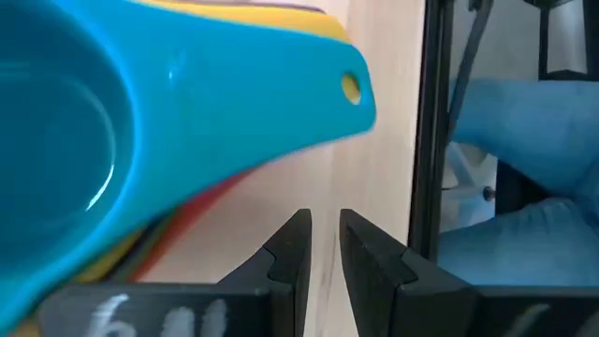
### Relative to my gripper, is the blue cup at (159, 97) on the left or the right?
Left, judging by the image.

